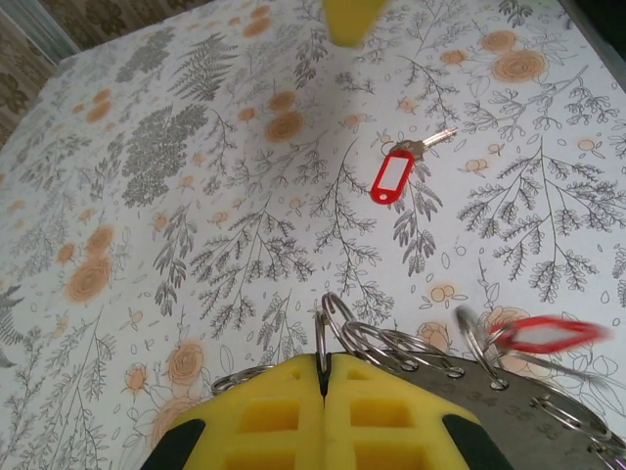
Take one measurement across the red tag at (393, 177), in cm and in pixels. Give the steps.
True size ≈ 2.2 cm
Endpoints: (379, 171), (405, 182)
Apparent size = √((405 − 379)² + (182 − 171)²) = 28 px
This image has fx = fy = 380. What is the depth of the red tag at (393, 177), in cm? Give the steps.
Distance = focal length × true size ÷ apparent size = 380 × 2.2 ÷ 28 = 29.9 cm
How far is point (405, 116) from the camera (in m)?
0.312
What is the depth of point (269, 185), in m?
0.320
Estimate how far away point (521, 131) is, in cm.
26.6
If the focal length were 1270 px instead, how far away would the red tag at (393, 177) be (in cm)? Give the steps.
Distance = focal length × true size ÷ apparent size = 1270 × 2.2 ÷ 28 = 99.8 cm
